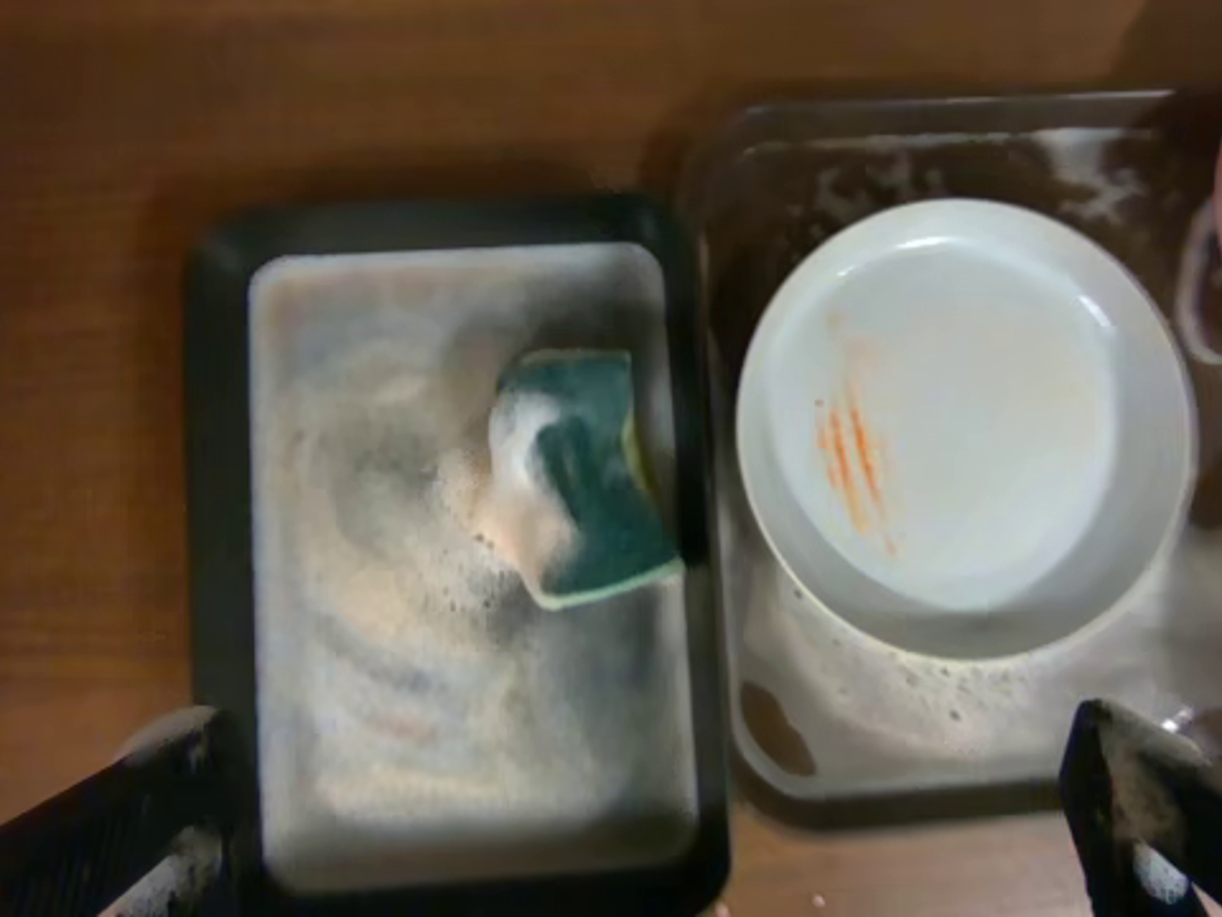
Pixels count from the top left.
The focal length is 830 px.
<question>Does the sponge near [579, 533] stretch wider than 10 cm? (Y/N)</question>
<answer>N</answer>
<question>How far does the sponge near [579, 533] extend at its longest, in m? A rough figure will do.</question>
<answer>~0.09 m</answer>
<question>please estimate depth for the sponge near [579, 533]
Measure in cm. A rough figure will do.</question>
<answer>~31 cm</answer>
